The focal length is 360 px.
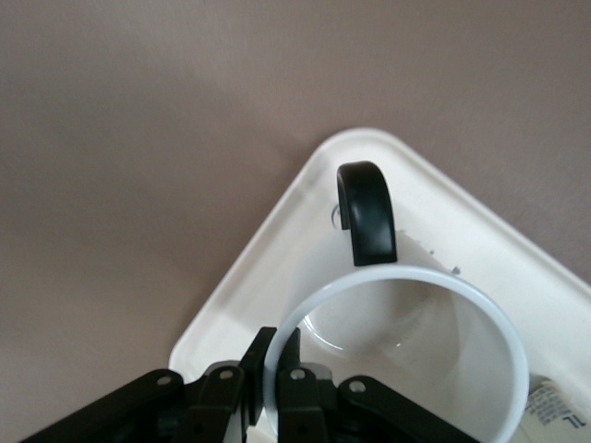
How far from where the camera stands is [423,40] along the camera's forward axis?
0.199 metres

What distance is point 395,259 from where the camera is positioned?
0.124 meters

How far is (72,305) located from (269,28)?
225mm

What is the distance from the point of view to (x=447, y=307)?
0.586 ft

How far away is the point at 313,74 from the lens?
0.207 metres

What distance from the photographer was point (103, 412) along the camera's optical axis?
98 mm

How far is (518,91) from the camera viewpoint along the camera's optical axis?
20.1cm

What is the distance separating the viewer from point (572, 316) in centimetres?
22.1

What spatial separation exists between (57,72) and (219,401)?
22.6cm

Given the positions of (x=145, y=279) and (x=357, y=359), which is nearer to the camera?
(x=357, y=359)

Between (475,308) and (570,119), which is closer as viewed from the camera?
(475,308)

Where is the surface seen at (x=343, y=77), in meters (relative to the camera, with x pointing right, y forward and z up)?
(0.026, 0.207, 0.085)

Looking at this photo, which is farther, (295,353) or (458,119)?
(458,119)

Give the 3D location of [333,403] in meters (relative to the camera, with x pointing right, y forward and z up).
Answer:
(0.011, 0.110, -0.055)

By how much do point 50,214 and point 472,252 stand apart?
0.273 m

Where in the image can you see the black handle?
(368, 212)

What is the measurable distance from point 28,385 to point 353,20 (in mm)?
335

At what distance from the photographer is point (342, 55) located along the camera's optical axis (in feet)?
0.671
